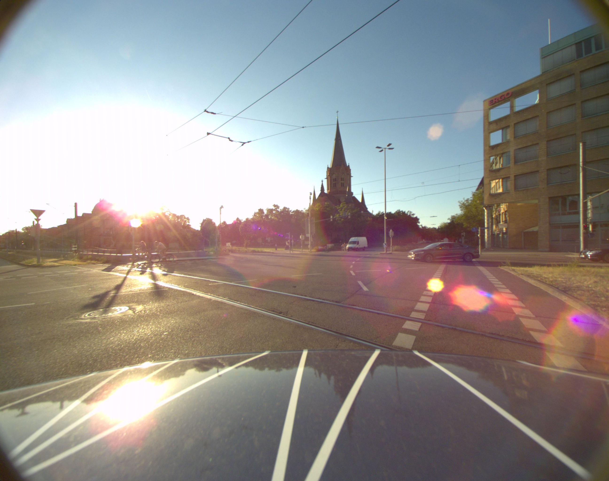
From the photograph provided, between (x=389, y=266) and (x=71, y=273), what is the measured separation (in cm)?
1955

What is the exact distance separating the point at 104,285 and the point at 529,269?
20.9m

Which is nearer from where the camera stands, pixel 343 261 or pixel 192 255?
pixel 343 261

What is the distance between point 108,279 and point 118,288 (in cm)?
334

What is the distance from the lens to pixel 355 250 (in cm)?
4058

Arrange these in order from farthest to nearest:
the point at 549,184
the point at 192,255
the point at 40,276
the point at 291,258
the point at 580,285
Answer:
the point at 549,184 → the point at 192,255 → the point at 291,258 → the point at 40,276 → the point at 580,285

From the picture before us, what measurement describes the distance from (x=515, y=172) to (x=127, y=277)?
142ft

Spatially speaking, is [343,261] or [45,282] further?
[343,261]

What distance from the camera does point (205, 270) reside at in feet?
42.6

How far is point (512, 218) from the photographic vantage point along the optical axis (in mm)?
36984

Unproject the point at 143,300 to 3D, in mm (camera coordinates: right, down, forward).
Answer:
(-4907, 1744, 6460)

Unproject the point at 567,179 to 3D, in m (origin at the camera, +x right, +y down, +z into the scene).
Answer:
(31.20, -7.58, 25.48)

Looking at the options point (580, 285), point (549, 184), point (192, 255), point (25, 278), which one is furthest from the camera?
point (549, 184)

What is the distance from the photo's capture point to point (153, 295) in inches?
276

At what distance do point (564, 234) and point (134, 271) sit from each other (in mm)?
44325

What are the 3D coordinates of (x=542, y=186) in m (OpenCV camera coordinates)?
(29.84, -7.07, 26.92)

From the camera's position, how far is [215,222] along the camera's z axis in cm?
5489

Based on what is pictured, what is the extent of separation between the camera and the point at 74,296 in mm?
7130

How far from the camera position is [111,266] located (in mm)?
16406

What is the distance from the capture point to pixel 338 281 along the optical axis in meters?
8.47

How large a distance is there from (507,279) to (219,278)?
1213cm

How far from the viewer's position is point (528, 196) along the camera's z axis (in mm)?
27921
